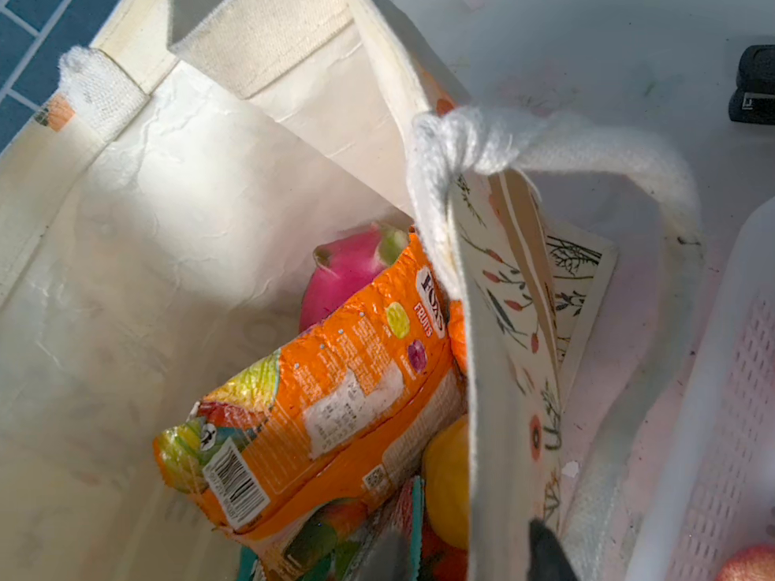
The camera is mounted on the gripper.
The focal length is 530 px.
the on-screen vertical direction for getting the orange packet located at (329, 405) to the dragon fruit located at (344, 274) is up
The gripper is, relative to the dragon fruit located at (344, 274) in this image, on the right.
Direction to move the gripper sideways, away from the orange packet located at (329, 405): right.
